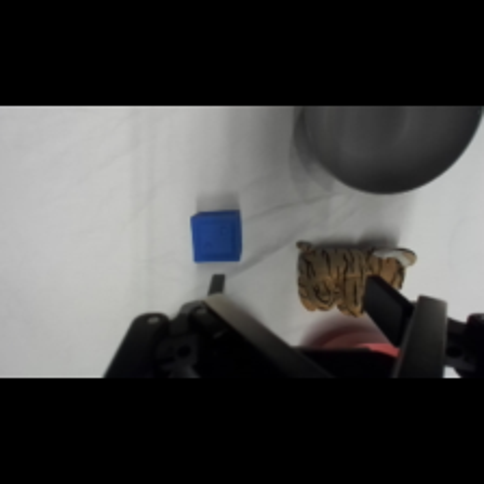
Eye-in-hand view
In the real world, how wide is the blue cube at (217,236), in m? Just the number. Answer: 0.056
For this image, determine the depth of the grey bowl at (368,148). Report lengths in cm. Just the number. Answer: 32.1
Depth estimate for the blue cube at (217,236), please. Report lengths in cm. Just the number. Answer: 30.7
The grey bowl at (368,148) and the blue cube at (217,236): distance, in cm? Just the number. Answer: 21.5
